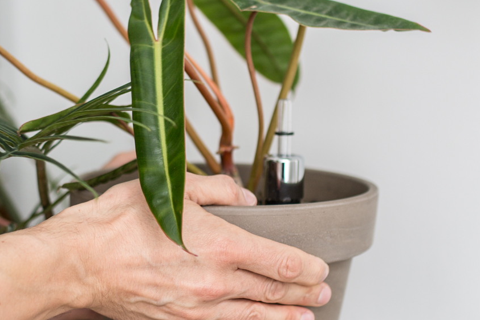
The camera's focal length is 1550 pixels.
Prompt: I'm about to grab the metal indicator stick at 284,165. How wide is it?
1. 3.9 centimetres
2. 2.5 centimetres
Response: 2

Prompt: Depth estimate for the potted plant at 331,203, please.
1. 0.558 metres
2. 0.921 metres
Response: 2

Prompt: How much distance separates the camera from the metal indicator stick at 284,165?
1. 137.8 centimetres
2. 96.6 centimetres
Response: 2

